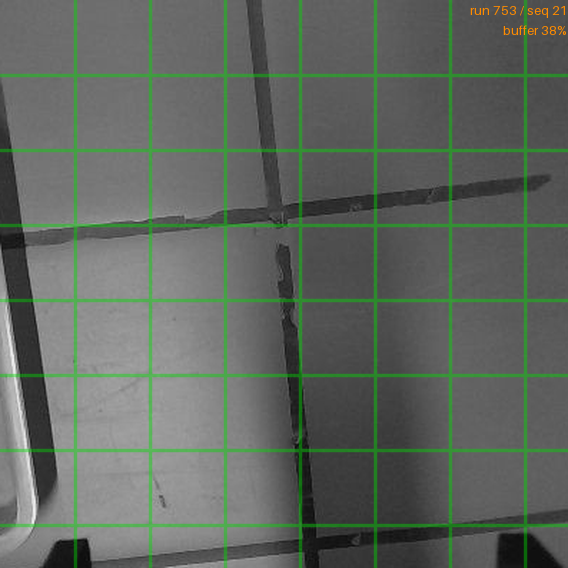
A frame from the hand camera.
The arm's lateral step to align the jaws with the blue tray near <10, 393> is 16 cm left.
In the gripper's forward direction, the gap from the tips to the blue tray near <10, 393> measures 27 cm.
